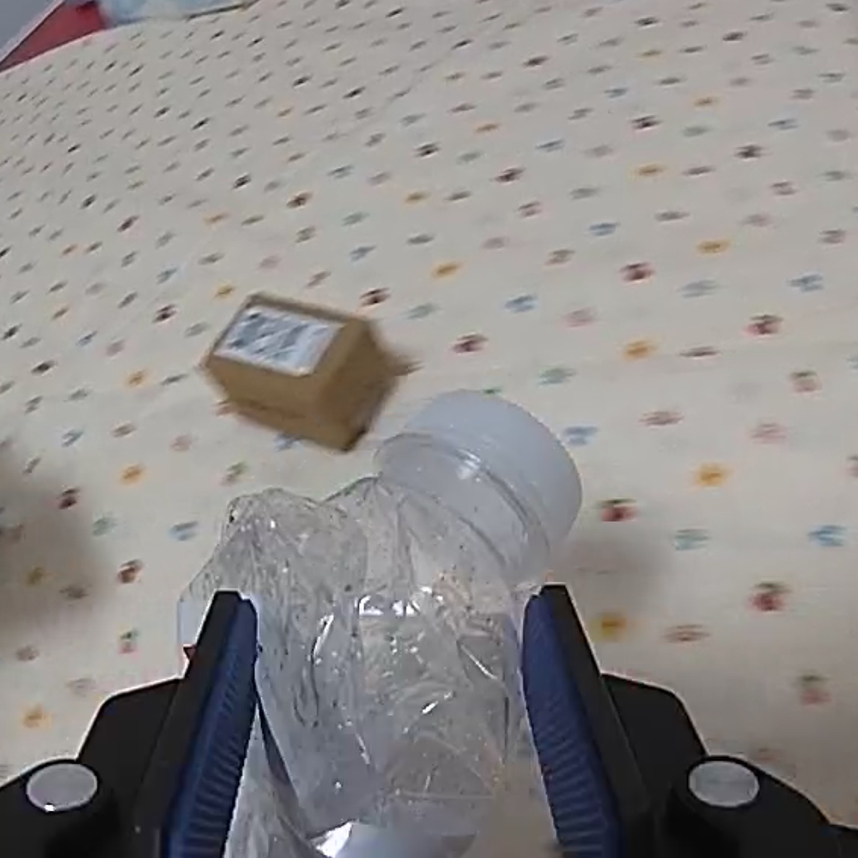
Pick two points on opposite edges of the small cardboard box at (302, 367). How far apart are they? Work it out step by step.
Actual size ≈ 5.4 cm
Opposite edges: (218, 334), (386, 401)
Size in the image = √((386 − 218)² + (401 − 334)²) = 181 px
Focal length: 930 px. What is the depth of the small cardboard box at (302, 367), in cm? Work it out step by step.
Distance from the camera = focal length × actual size ÷ size in the image = 930 × 5.4 ÷ 181 = 27.7 cm
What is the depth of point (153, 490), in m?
0.287
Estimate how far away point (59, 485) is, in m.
0.304
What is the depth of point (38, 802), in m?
0.073
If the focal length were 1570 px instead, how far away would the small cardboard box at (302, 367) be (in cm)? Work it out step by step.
Distance from the camera = focal length × actual size ÷ size in the image = 1570 × 5.4 ÷ 181 = 46.8 cm
